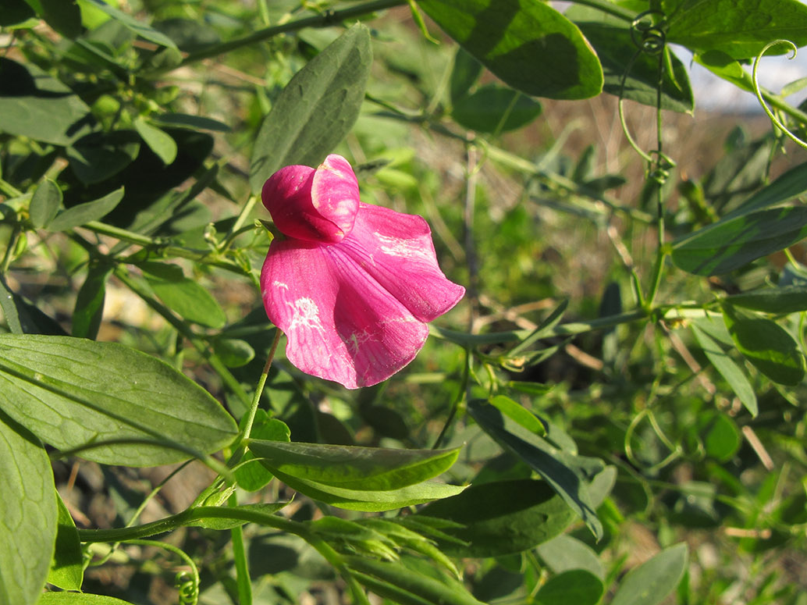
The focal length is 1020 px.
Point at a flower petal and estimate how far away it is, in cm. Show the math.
Pixel: (336, 314)
Opposite edges: (265, 258), (401, 367)
Span in pixels = sqrt((401 - 265)^2 + (367 - 258)^2) = 174 px
Physical span: about 1.7 cm
Depth = focal length * physical span / span in pixels = 1020 * 1.7 / 174 = 10.0 cm
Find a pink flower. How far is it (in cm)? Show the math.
Pixel: (349, 277)
Opposite edges: (295, 167), (392, 373)
Span in pixels = sqrt((392 - 295)^2 + (373 - 167)^2) = 228 px
Physical span: about 2.3 cm
Depth = focal length * physical span / span in pixels = 1020 * 2.3 / 228 = 10.3 cm
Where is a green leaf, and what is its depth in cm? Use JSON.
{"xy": [98, 399], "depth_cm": 9.2}
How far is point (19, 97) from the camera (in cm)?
12.8
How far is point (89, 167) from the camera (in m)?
0.13
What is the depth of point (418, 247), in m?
0.11
